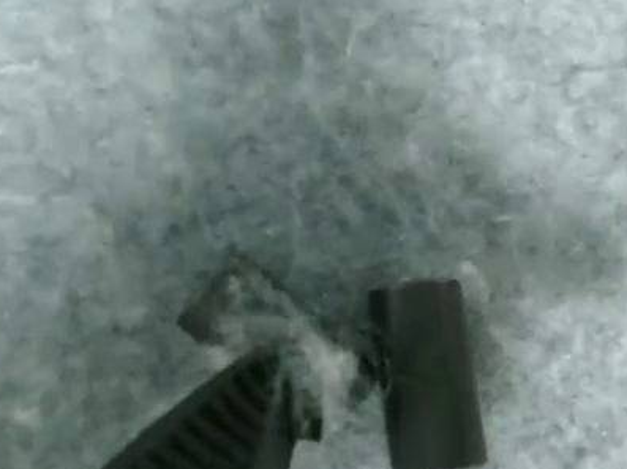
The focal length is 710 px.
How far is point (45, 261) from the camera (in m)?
0.13
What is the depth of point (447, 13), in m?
0.15
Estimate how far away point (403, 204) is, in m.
0.14
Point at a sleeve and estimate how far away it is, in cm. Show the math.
Position in the image: (427, 376)
Edge pixels: (381, 383), (475, 370)
Size in pixels = √((475 - 381)² + (383 - 370)²) = 95 px
Real size ≈ 1.7 cm
Depth = focal length × real size / size in pixels = 710 × 1.7 / 95 = 12.7 cm
